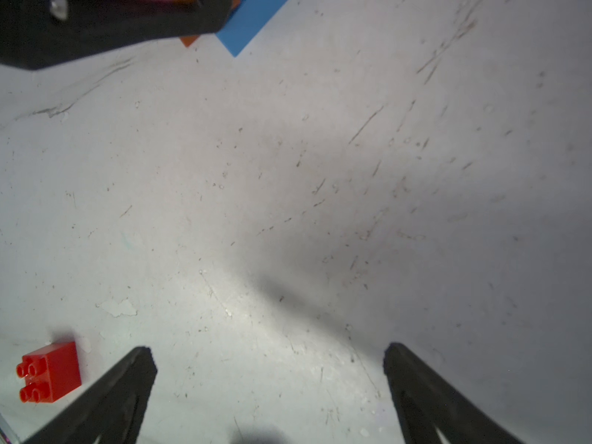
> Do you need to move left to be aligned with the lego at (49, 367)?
yes
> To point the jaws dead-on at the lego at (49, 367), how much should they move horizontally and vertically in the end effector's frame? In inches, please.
Move 6.1 inches to the left and 3.1 inches down.
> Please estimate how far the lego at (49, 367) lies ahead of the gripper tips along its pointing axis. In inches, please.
Still 2.0 inches.
